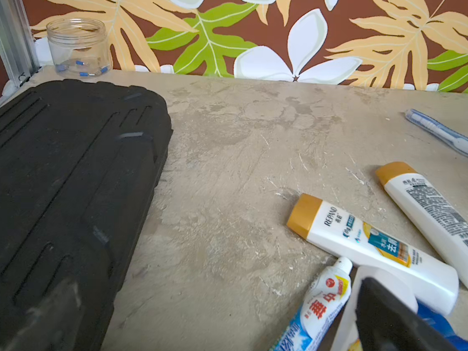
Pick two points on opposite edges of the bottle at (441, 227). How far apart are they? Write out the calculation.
Actual size ~ 3.4 cm
Edges: (428, 240), (458, 213)
Apparent size = sqrt((458 - 428)**2 + (240 - 213)**2) = 40 px
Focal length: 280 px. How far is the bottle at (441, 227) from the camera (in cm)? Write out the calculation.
Distance = focal length * actual size / apparent size = 280 * 3.4 / 40 = 23.8 cm
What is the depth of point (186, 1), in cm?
44.4
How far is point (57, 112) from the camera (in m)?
0.237
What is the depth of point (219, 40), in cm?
48.0
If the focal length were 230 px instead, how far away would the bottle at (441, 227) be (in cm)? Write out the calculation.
Distance = focal length * actual size / apparent size = 230 * 3.4 / 40 = 19.6 cm
